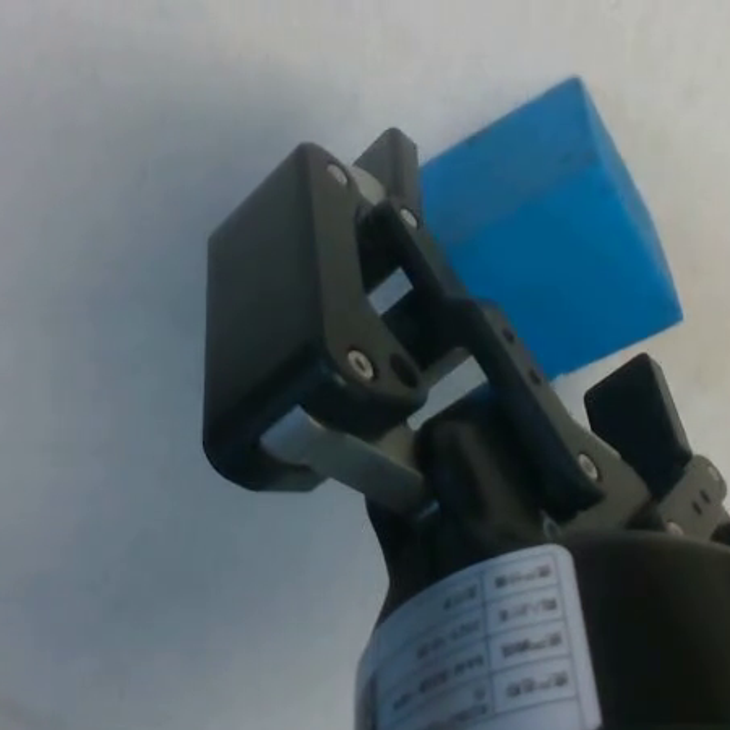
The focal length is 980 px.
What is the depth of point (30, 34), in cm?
25.8
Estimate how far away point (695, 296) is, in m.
0.298
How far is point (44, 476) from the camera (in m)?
0.360
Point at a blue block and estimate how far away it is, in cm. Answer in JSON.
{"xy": [537, 214], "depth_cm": 22.5}
